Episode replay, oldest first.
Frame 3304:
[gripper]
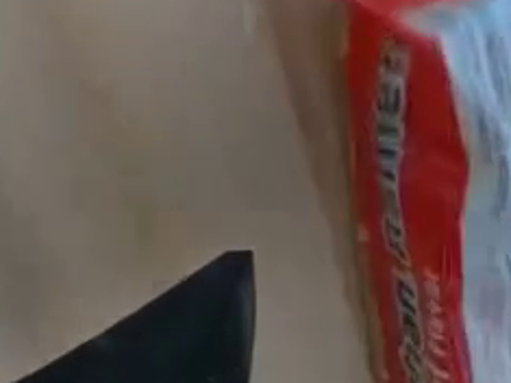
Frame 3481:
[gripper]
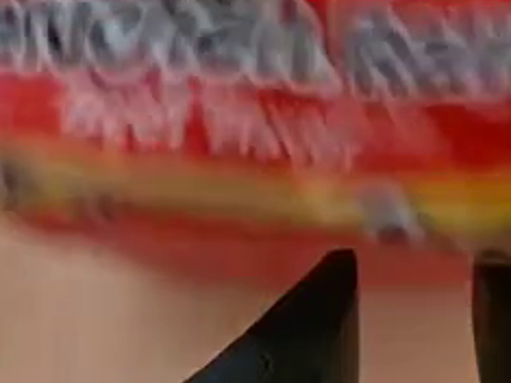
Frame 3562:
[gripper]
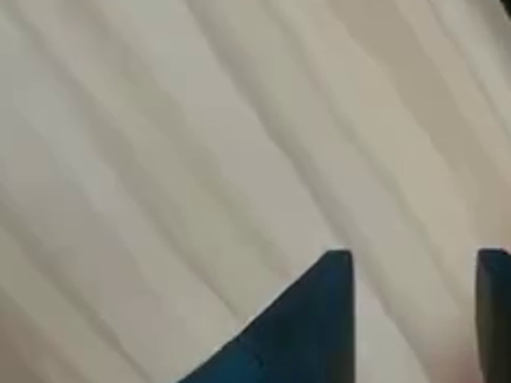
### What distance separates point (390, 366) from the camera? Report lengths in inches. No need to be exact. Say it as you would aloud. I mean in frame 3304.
six inches

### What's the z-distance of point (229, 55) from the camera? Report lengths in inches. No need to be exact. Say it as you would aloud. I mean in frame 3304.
five inches

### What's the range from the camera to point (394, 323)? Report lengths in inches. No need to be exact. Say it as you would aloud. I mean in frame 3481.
seven inches

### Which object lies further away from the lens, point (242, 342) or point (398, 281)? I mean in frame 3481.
point (398, 281)

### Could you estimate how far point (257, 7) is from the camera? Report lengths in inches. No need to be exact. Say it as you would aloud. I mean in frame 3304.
five inches

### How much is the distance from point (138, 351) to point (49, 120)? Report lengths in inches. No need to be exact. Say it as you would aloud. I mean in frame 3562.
three inches

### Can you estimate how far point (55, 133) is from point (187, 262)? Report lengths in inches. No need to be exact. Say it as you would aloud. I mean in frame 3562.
three inches

